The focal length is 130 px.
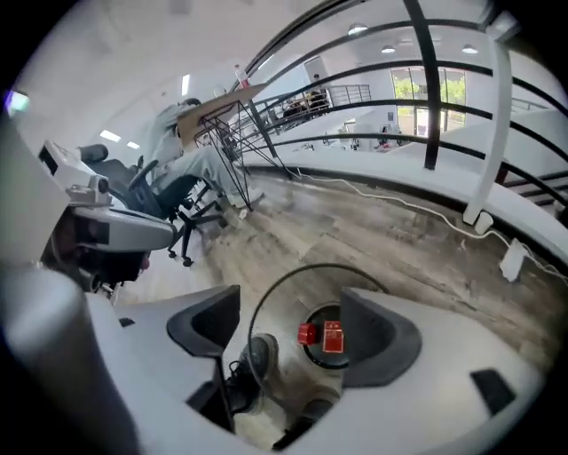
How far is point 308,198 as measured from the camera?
0.838 m

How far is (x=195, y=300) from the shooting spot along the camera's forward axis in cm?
5.3

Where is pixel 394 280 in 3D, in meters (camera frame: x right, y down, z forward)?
(0.356, 0.190, 0.353)

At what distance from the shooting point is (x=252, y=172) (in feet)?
5.593

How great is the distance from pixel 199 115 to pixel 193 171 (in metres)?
0.339

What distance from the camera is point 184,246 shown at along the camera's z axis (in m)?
0.831

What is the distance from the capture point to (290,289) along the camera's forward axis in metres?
0.480

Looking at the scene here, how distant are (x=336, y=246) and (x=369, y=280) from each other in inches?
7.33

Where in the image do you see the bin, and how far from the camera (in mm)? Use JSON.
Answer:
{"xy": [266, 300], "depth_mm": 478}

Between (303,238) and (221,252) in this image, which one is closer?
(303,238)

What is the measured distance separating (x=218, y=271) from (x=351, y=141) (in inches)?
272.60

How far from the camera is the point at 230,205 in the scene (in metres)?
1.230

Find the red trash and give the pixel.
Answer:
(325,336)

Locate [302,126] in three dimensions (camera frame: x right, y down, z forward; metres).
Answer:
(0.405, -2.643, 3.178)

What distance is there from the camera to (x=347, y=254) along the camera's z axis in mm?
490

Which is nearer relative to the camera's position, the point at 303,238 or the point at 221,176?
the point at 303,238

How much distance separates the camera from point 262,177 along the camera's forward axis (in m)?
1.433

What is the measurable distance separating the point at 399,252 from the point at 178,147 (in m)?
1.382

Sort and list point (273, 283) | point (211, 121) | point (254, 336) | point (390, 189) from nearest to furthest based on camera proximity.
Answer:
1. point (254, 336)
2. point (273, 283)
3. point (390, 189)
4. point (211, 121)
